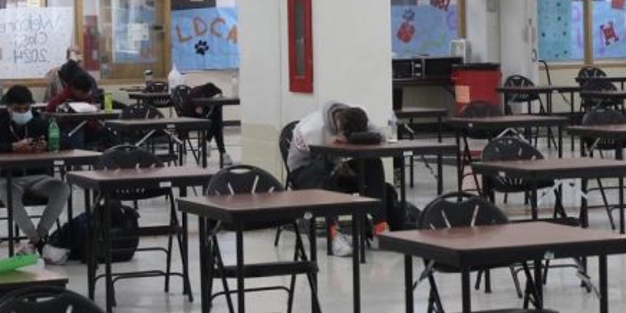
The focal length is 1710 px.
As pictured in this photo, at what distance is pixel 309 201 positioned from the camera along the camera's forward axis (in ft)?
27.0

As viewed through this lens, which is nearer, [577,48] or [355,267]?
[355,267]

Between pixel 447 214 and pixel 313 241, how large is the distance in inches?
68.1

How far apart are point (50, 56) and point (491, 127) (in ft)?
32.0

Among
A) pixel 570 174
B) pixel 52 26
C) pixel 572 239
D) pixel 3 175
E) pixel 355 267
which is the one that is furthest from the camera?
pixel 52 26

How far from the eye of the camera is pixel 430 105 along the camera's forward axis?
2440 cm

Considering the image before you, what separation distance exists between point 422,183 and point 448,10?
864 centimetres

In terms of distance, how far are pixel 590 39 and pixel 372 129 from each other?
1373 cm

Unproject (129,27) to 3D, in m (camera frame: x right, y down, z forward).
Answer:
(-2.48, -1.74, 23.14)

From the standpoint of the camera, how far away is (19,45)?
22.4 meters

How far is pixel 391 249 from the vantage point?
6824mm

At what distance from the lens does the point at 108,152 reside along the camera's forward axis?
1037cm

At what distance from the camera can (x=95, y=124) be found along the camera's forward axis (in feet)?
52.8

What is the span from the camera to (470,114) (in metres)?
15.2

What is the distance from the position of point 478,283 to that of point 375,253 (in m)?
1.63

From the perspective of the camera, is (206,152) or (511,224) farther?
(206,152)

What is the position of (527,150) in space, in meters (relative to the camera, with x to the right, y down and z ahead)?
(1.34, -0.04, 10.69)

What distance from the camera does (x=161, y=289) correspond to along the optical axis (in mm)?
10482

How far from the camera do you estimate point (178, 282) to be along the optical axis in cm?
1074

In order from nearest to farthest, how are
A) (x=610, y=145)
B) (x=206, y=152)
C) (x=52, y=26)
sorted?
(x=610, y=145) < (x=206, y=152) < (x=52, y=26)

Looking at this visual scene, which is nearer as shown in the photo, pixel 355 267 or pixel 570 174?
pixel 355 267

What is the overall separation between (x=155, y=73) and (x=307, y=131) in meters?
11.7

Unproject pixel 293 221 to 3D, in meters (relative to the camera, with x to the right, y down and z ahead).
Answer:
(-0.10, 0.32, 8.41)
